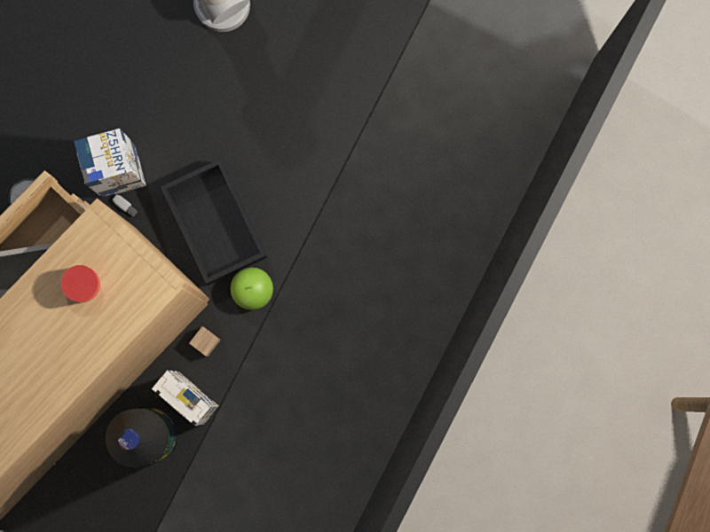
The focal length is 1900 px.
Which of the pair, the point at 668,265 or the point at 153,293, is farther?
the point at 668,265

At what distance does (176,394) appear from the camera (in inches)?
114.86

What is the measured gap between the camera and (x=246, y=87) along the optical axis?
10.286 ft

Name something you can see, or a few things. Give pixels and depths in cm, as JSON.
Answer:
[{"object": "bottle", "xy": [141, 436], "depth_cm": 281.3}, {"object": "box", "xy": [185, 397], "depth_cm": 291.7}]

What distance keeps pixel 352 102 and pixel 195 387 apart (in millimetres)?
536

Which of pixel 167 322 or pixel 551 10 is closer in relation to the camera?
pixel 167 322

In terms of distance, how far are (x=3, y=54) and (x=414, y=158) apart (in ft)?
3.152

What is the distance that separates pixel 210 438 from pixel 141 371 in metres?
0.693

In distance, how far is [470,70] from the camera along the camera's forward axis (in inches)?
149.36

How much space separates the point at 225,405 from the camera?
12.297 feet

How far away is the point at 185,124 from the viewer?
3131mm

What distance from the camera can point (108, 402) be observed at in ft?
9.988

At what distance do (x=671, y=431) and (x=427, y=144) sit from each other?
2.443 ft

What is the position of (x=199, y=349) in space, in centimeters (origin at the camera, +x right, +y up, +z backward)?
(-25.2, -13.6, -307.1)

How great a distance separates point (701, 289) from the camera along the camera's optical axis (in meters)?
3.764

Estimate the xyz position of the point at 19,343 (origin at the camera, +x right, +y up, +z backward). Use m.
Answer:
(-0.468, -0.108, -2.650)

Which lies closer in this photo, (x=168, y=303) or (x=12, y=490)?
(x=168, y=303)

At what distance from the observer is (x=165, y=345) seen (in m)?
3.068
